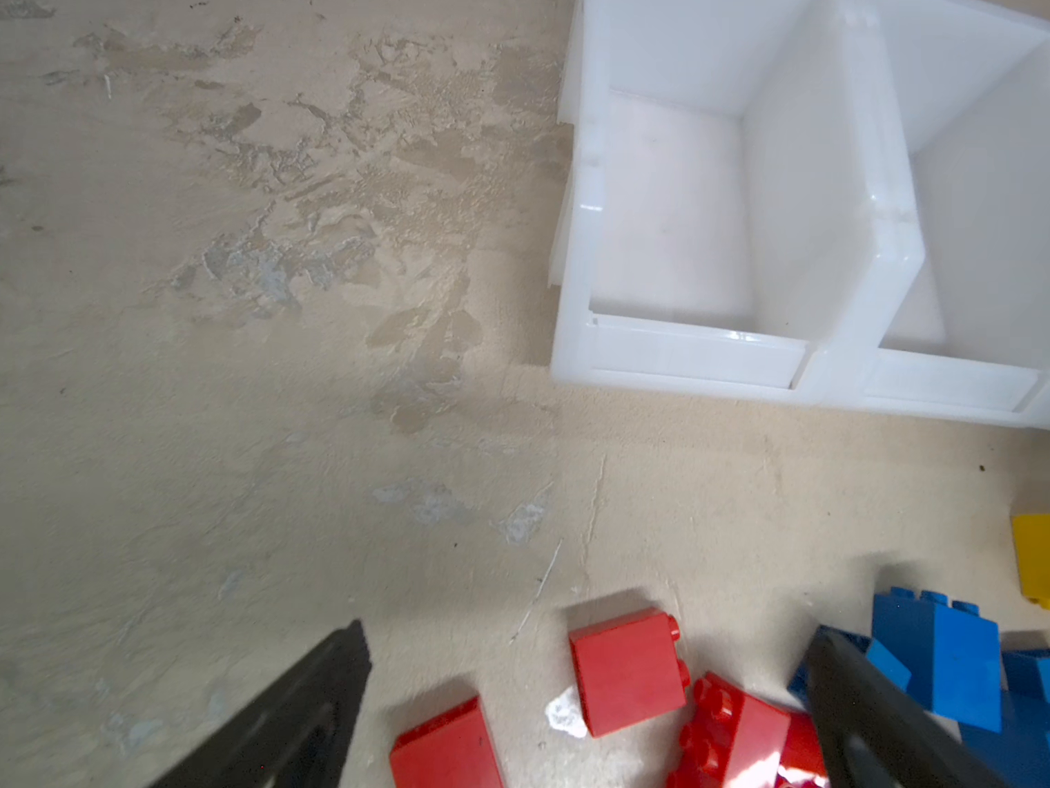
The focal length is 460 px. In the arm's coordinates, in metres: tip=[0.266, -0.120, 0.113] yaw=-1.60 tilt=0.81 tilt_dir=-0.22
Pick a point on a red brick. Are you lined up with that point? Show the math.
Red brick: at (626, 669)
Going straight down, the gripper lands at: (535, 616)
Error right in the picture ≈ 0.034 m
Error up in the picture ≈ -0.017 m
Picture right, in the arm's axes = (cos(yaw), sin(yaw)) = (cos(-1.60), sin(-1.60)) = (-0.029, -1.000)
Picture up, in the arm's axes = (-sin(yaw), cos(yaw)) = (1.000, -0.029)
Move = error right × picture right + error up × picture up = 0.034 × (-0.029, -1.000) + (-0.017) × (1.000, -0.029) = (-0.018, -0.034) m
New position = tip + move = (0.266, -0.120) + (-0.018, -0.034) = (0.248, -0.154) m
Distance to move = √((-0.018)² + (-0.034)²) = 0.038 m
Lined up (within 0.02 m)? 0.038 ≥ 0.02, so no
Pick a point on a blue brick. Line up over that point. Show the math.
Blue brick: at (935, 655)
Going straight down, the gripper lands at: (535, 616)
Error right in the picture ≈ 0.157 m
Error up in the picture ≈ -0.014 m
Picture right, in the arm's axes = (cos(yaw), sin(yaw)) = (cos(-1.60), sin(-1.60)) = (-0.029, -1.000)
Picture up, in the arm's axes = (-sin(yaw), cos(yaw)) = (1.000, -0.029)
Move = error right × picture right + error up × picture up = 0.157 × (-0.029, -1.000) + (-0.014) × (1.000, -0.029) = (-0.019, -0.157) m
New position = tip + move = (0.266, -0.120) + (-0.019, -0.157) = (0.247, -0.277) m
Distance to move = √((-0.019)² + (-0.157)²) = 0.158 m
Lined up before the move (within 0.02 m)? 0.158 ≥ 0.02, so no
